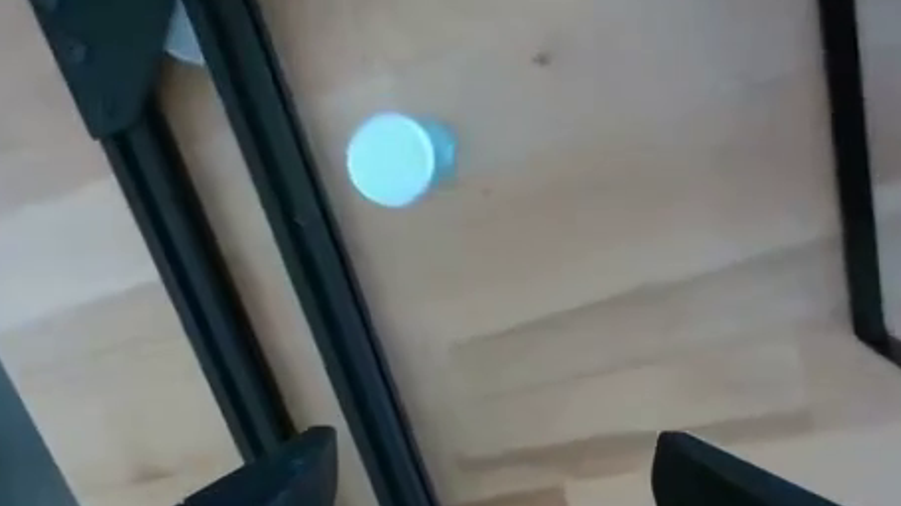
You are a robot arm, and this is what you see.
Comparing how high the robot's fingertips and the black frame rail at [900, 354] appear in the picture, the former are lower.
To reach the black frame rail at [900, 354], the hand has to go right.
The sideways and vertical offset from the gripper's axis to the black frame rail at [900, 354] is 0.167 m right and 0.030 m down.
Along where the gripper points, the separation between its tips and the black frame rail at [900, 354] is 0.134 m.
